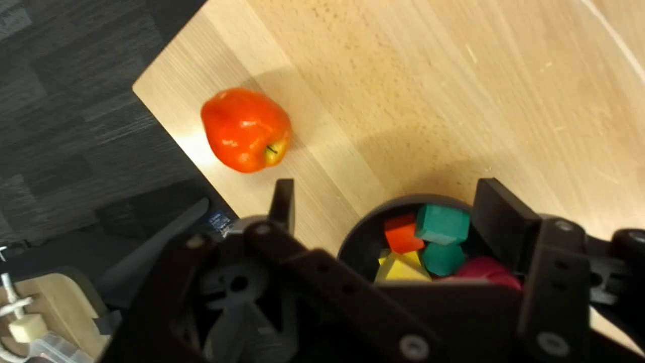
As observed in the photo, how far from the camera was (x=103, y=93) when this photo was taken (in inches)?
55.82

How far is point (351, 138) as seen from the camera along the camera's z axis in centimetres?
37.5

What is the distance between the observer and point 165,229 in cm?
122.6

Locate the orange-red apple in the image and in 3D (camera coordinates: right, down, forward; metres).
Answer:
[247, 130], at (-0.067, -0.047, 0.325)

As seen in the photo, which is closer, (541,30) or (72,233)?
(541,30)

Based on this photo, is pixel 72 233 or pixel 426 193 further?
pixel 72 233

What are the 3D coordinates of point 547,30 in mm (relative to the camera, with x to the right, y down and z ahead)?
(186, -127, 307)

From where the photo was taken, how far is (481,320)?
82 mm

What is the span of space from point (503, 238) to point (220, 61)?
12.90 inches

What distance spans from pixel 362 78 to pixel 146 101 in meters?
0.241

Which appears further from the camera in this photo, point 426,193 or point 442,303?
point 426,193

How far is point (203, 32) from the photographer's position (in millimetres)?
372

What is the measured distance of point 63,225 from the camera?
5.639 feet

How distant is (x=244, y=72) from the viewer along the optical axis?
0.376m

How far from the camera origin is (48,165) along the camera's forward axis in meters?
1.614

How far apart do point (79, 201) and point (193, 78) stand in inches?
62.33

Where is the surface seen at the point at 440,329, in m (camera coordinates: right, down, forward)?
(0.025, 0.032, 0.080)

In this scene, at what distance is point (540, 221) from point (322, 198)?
0.289 m
